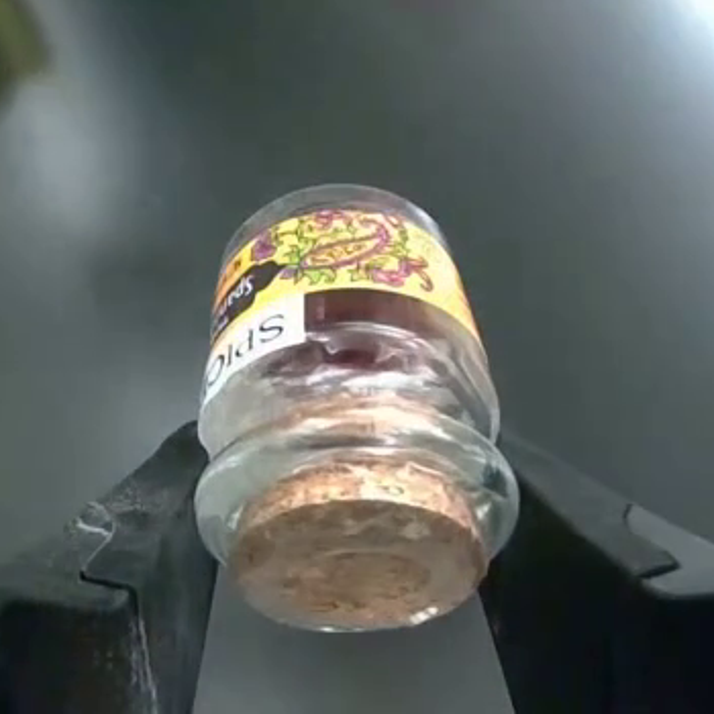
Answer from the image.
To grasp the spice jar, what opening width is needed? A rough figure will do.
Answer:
39 millimeters.
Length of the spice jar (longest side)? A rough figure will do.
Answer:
65 millimeters.
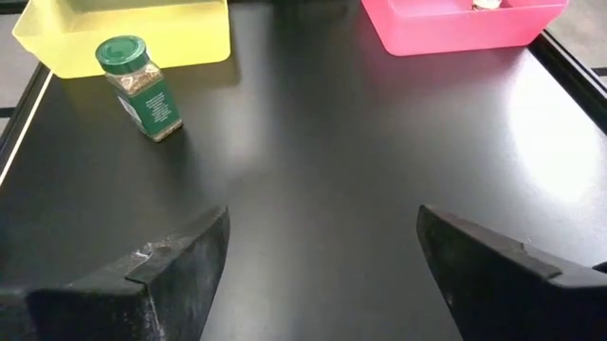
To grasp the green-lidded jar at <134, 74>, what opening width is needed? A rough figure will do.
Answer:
50 millimeters.
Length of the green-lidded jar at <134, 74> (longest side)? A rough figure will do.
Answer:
110 millimeters.
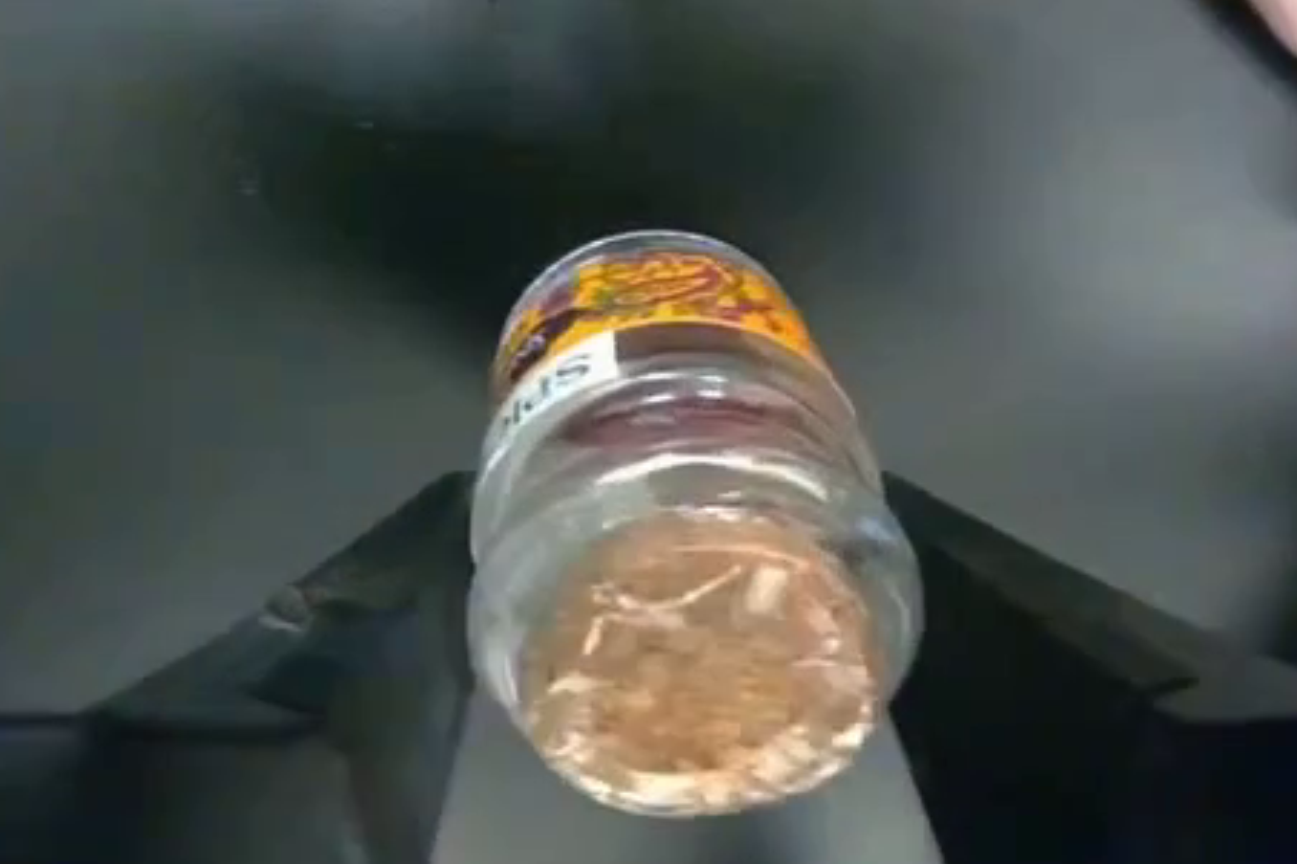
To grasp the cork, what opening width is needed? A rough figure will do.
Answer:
28 millimeters.
